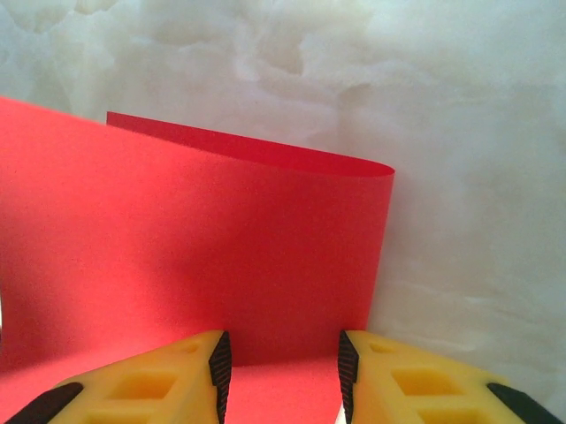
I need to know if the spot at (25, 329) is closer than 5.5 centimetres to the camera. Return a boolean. False
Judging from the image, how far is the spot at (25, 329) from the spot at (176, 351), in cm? 5.4
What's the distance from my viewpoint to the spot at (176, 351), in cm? 7.7
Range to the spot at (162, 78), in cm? 10.8
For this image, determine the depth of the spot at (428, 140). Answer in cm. 8.0
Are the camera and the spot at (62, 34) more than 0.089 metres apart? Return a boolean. True
